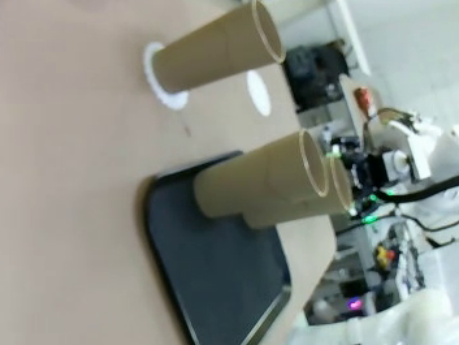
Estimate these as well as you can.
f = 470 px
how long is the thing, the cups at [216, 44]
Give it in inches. 6.7 inches
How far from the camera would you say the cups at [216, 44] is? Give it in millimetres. 550 millimetres
